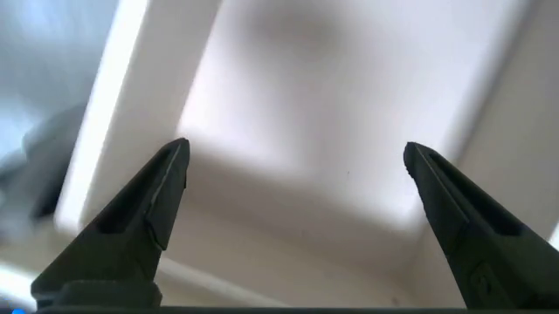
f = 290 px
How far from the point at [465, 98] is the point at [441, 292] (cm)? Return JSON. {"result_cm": 22.0}
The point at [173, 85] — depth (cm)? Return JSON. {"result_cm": 27.1}
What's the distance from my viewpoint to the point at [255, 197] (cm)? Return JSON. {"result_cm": 34.6}
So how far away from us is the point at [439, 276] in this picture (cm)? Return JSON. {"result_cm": 30.4}
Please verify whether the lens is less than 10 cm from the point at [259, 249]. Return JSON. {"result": false}
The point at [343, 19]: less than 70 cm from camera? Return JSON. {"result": true}
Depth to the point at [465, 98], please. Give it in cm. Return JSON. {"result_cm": 33.5}
